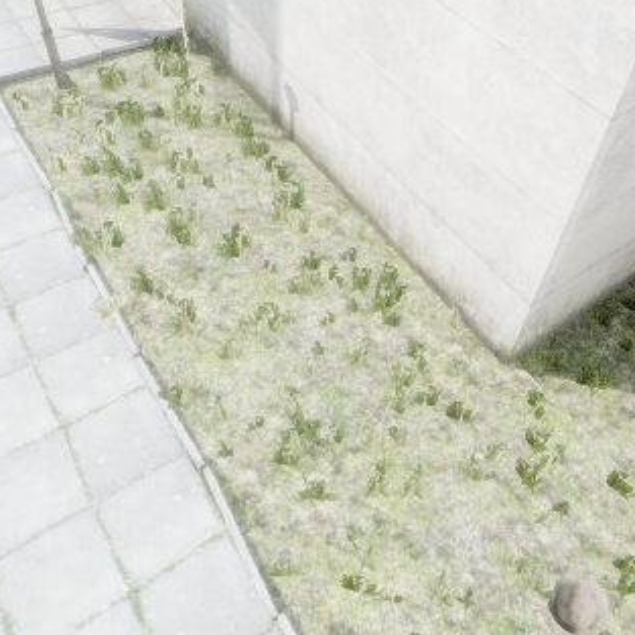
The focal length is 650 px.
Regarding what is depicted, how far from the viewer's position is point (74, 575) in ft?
22.9

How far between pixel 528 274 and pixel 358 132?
332 cm

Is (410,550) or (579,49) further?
(410,550)

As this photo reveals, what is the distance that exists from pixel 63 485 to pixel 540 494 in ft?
16.8

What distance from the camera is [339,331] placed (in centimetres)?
864

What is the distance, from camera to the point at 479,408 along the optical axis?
803cm

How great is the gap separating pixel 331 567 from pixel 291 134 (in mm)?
6780

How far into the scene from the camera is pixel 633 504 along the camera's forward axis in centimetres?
737

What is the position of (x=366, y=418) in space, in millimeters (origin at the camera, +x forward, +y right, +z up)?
(7785, 604, -1113)

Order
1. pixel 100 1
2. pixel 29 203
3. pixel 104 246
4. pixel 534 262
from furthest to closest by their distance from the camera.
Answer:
pixel 100 1, pixel 29 203, pixel 104 246, pixel 534 262

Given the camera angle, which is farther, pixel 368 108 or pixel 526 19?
pixel 368 108

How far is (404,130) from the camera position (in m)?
7.88

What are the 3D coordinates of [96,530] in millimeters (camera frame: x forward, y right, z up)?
(7215, -2160, -2046)

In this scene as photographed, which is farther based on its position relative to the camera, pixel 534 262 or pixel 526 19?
pixel 534 262

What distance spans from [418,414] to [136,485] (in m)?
3.20

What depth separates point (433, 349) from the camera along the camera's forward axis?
8.50 metres

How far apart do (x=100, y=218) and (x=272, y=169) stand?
2602 millimetres

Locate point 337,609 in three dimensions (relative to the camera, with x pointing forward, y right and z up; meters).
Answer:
(6.79, 0.25, -2.73)

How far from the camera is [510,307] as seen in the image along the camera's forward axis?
25.2 feet

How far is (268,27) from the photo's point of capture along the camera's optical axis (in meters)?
9.78

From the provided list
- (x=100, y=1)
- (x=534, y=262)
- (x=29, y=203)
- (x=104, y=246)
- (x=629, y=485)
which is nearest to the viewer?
(x=534, y=262)

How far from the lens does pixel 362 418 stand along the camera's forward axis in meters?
7.94

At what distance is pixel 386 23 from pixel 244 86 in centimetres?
499
